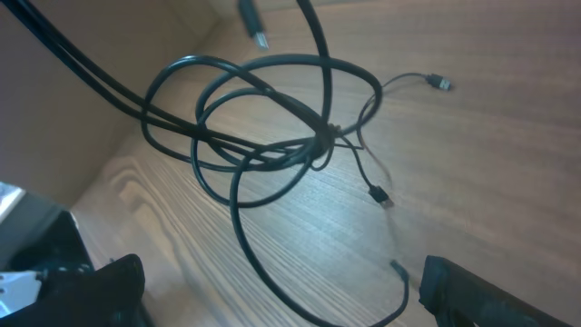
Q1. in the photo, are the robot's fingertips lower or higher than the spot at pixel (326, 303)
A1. Higher.

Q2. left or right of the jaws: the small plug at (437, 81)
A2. Right.

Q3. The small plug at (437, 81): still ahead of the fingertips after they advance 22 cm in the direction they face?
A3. Yes.

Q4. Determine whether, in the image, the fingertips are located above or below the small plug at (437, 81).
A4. Below.

